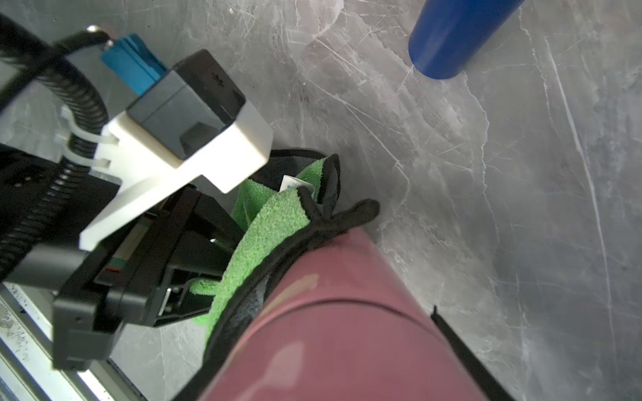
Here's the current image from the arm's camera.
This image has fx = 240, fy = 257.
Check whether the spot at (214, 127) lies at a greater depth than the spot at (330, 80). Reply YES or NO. NO
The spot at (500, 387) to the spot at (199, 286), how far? It comes to 6.2 inches.
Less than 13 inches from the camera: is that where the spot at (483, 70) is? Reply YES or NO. YES
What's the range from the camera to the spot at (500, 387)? That's 2.5 inches.
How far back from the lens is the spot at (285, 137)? Its depth is about 9.6 inches.
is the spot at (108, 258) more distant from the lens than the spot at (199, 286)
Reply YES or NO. NO
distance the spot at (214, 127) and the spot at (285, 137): Best guess: 6.0 inches.
